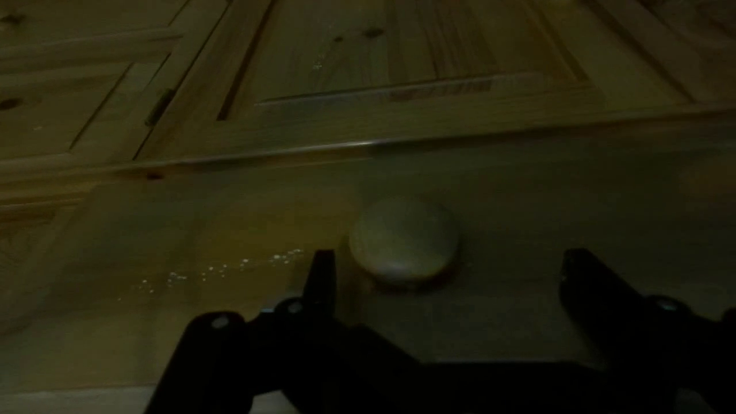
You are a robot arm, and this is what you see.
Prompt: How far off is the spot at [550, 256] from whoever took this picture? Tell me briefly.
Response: Around 18.6 cm.

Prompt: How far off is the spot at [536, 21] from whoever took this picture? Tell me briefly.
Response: Around 37.9 cm.

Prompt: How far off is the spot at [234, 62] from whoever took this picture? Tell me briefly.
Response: Around 39.3 cm.

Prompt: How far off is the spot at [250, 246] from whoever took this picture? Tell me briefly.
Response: Around 21.1 cm.

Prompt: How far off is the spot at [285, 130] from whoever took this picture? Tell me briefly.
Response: Around 29.8 cm.

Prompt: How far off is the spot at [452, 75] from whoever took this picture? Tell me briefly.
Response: Around 32.9 cm.

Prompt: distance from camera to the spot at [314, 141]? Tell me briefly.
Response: Around 28.1 cm.

